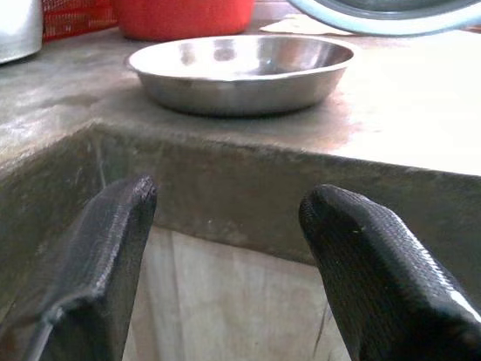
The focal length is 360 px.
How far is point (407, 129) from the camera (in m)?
0.207
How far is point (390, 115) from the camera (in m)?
0.229
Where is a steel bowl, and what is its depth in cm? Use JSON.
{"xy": [263, 60], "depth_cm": 32.0}
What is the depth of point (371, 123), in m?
0.218
